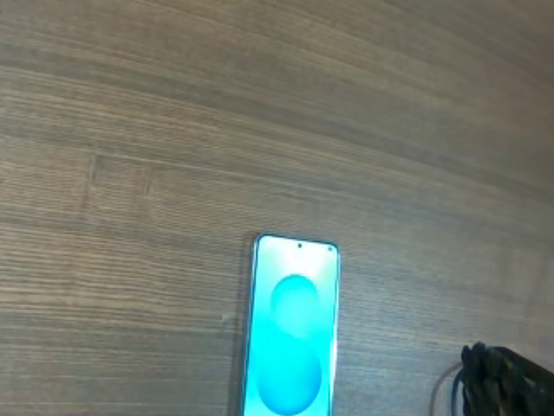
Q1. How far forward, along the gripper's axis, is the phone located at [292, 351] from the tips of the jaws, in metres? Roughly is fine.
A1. 0.21 metres

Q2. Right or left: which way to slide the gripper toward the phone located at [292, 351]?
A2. right

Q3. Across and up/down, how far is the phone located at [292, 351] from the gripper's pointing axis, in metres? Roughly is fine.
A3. 0.05 metres right, then 0.20 metres down

